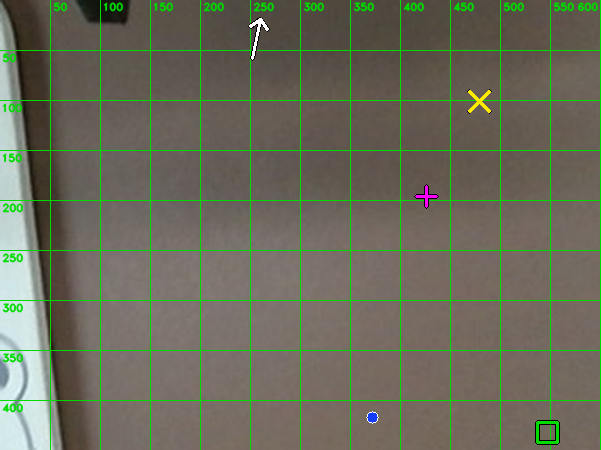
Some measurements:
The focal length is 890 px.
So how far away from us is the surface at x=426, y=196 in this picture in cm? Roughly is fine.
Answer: 32
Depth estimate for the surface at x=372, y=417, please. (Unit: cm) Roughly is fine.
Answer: 34
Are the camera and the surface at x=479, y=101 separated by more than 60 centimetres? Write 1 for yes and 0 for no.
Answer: 0
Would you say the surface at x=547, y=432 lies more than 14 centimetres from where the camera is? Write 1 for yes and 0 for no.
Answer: 1
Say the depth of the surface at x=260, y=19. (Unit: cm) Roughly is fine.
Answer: 34
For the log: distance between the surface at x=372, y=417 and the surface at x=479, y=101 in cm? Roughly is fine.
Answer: 12
